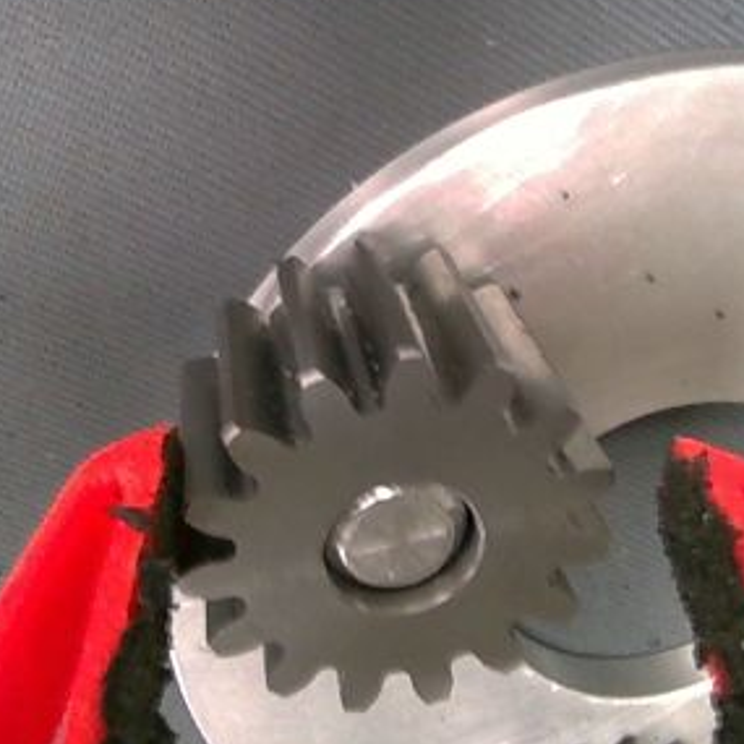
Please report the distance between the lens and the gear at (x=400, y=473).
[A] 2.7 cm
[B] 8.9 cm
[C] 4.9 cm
B
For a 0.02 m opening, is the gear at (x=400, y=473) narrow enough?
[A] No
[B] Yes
A
